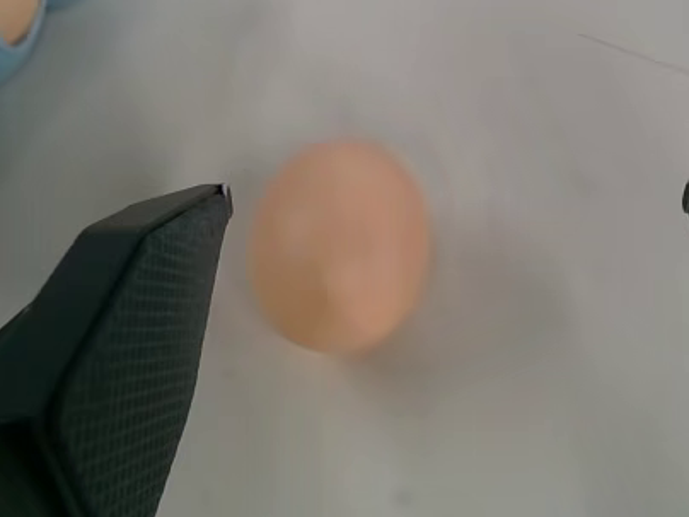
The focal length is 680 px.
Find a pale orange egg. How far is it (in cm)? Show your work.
Pixel: (340, 238)
Endpoints: (339, 142), (339, 352)
Size in the image = 352 - 142 = 210 px
True size ~ 4.5 cm
Distance from the camera = focal length * true size / size in the image = 680 * 4.5 / 210 = 14.6 cm
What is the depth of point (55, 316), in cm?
6.2
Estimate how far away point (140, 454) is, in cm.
6.9
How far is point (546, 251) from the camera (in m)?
0.178
